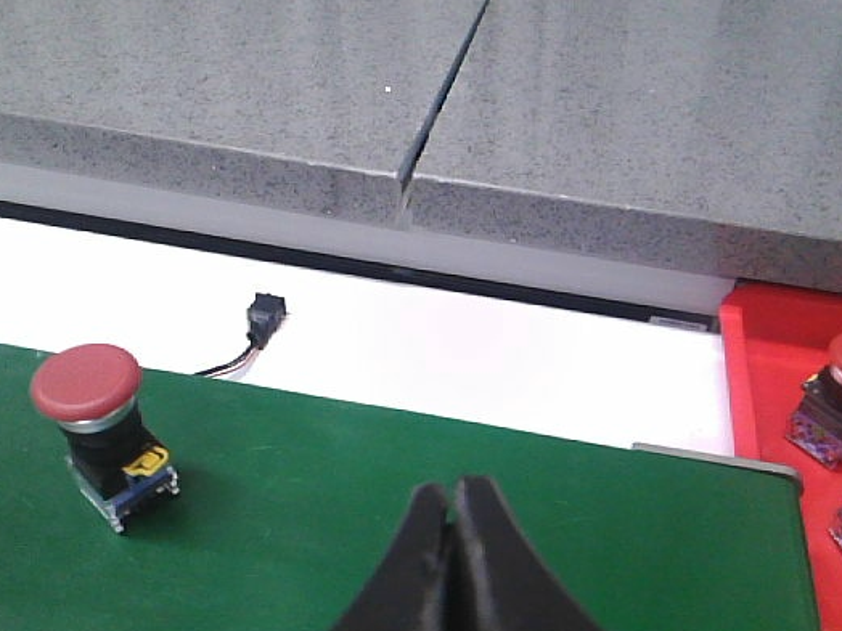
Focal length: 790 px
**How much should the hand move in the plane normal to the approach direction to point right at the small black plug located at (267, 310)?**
Shift 12 centimeters to the left and 10 centimeters down.

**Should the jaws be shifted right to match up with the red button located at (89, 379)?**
no

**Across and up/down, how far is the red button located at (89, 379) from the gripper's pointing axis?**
In gripper coordinates, pointing the fingers straight at the red button located at (89, 379) calls for a shift of 13 centimeters to the left and 5 centimeters down.

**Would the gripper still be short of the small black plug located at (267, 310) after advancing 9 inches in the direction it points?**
yes

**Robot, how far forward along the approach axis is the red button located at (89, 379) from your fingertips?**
Something like 17 centimeters.

